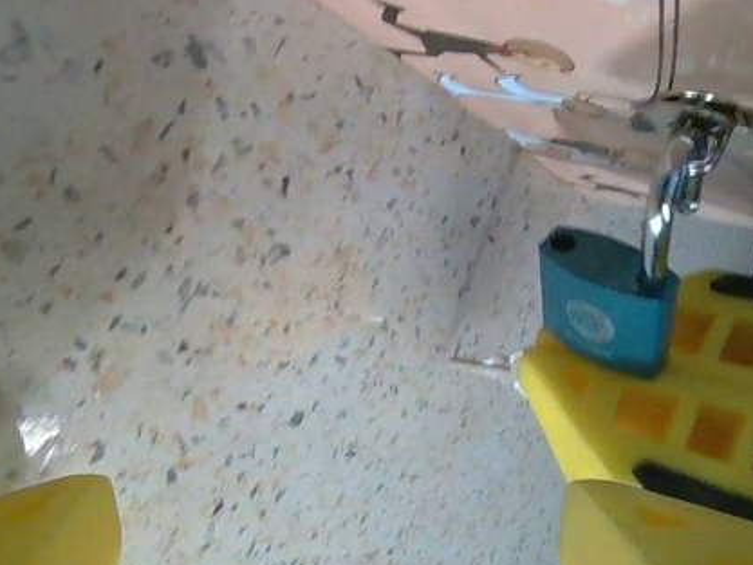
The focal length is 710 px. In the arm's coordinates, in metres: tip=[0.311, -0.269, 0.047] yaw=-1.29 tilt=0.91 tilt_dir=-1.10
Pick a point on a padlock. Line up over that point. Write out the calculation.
Padlock: at (607, 291)
Where the gripper would land: (168, 422)
Offset right in the image: about 0.058 m
Offset up in the image: about 0.017 m
Image right, in the arm's axes = (cos(yaw), sin(yaw)) = (cos(-1.29), sin(-1.29)) = (0.277, -0.961)
Image up, in the arm's axes = (-sin(yaw), cos(yaw)) = (0.961, 0.277)
Move = offset right * image right + offset up * image up = 0.058 * (0.277, -0.961) + 0.017 * (0.961, 0.277) = (0.032, -0.051) m
New position = tip + move = (0.311, -0.269) + (0.032, -0.051) = (0.343, -0.320) m
Distance to move = sqrt(0.032^2 + (-0.051)^2) = 0.060 m
Lined up to begin with (within 0.02 m)? 0.060 >= 0.02, so no
